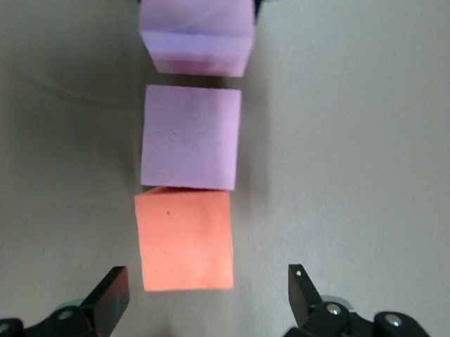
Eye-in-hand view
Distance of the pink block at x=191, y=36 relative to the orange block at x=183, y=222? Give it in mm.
110 mm.
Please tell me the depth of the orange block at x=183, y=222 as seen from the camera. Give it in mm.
169 mm.
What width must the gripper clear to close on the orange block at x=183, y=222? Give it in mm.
57 mm.
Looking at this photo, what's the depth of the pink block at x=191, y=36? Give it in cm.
15.4 cm.
